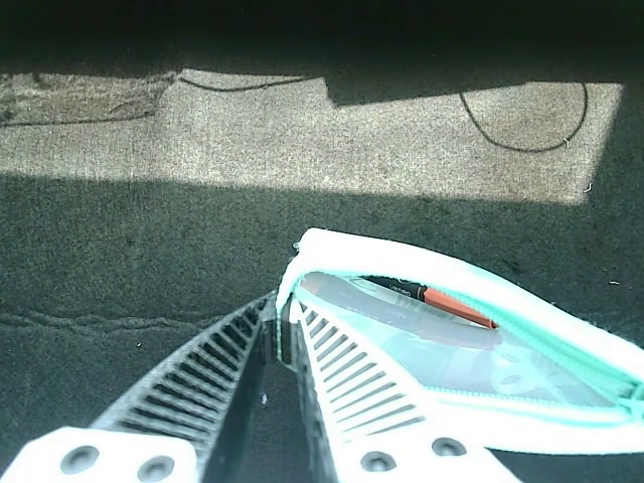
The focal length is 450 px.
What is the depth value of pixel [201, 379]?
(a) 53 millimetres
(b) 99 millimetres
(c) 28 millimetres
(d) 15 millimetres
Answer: (b)
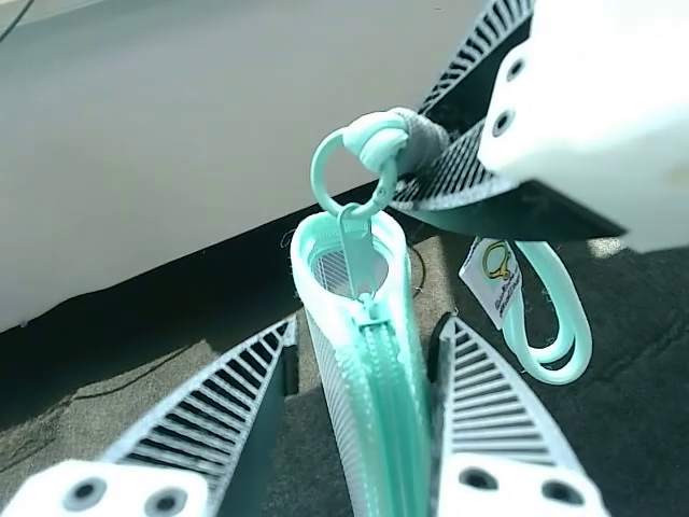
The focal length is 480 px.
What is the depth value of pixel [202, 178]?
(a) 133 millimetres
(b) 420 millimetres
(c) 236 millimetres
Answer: (b)
